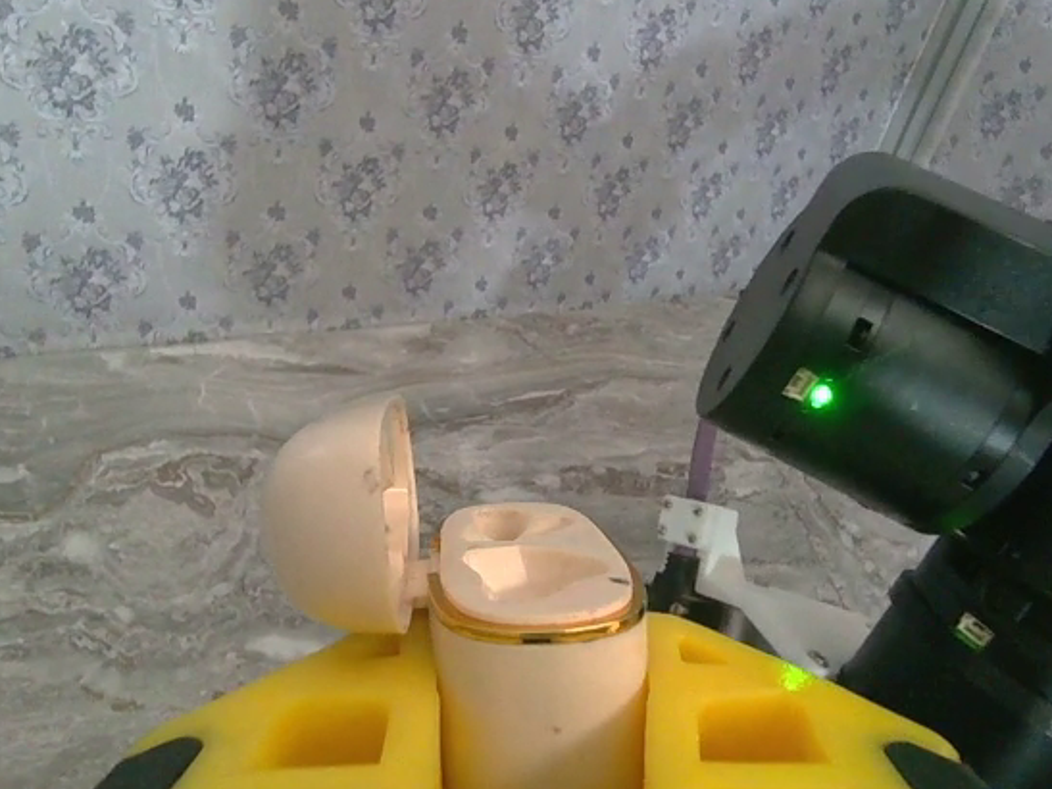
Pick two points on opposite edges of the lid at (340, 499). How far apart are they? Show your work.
Real size ≈ 2.1 cm
Edge pixels: (340, 412), (340, 626)
Size in the image = 626 - 412 = 214 px
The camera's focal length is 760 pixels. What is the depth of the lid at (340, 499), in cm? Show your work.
Depth = focal length * real size / size in the image = 760 * 2.1 / 214 = 7.5 cm
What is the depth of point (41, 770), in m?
0.259
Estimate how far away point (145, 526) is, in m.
0.359
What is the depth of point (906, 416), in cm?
15.5
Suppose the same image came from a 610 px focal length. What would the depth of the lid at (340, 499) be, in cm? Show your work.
Depth = focal length * real size / size in the image = 610 * 2.1 / 214 = 6.0 cm
